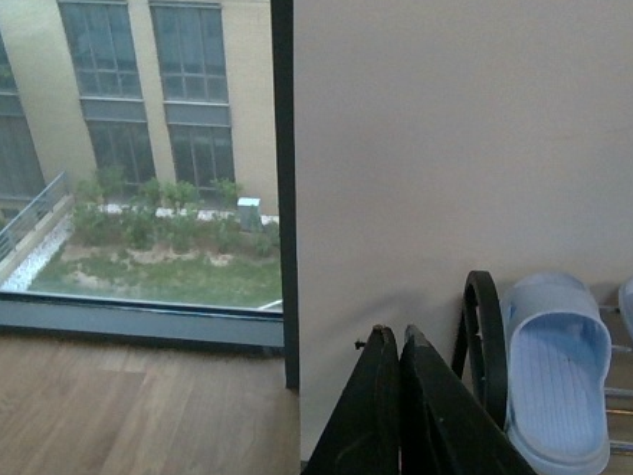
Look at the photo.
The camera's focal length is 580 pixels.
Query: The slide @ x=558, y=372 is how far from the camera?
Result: Close to 51.2 cm.
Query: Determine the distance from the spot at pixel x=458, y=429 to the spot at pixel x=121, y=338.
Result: About 127.5 cm apart.
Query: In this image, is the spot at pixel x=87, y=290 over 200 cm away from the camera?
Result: no
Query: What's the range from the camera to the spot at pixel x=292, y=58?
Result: Looks like 54.9 cm.
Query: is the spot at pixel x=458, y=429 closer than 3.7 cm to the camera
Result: no
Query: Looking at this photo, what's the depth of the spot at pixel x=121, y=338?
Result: 125.4 cm, roughly.
